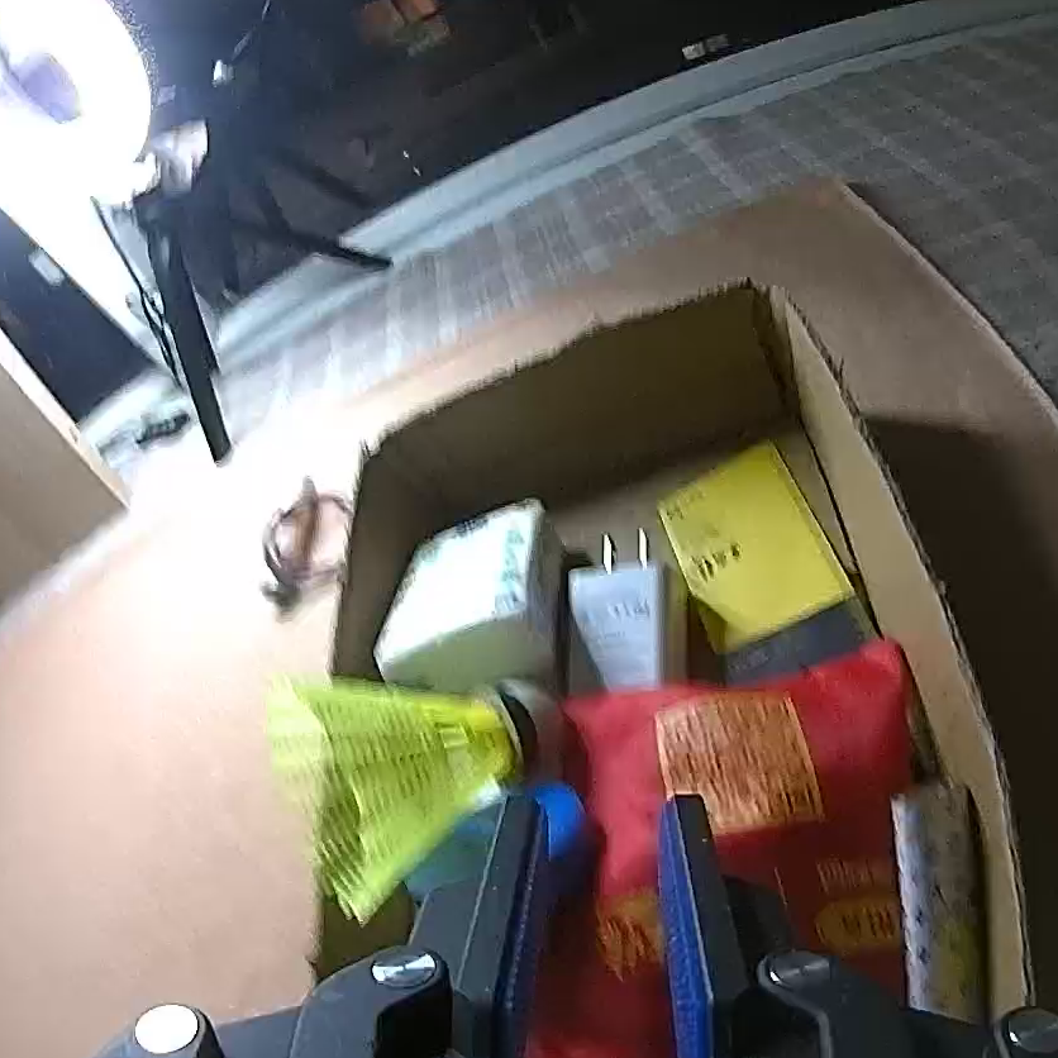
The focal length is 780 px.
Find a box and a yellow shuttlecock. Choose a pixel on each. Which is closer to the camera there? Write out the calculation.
Box: pixel (606, 423), depth ≈ 29.3 cm
Yellow shuttlecock: pixel (381, 766), depth ≈ 16.9 cm
Comparison: 16.9 < 29.3
Answer: yellow shuttlecock
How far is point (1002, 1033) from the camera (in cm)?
6.6
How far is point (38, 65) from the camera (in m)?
0.257
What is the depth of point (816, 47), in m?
0.459
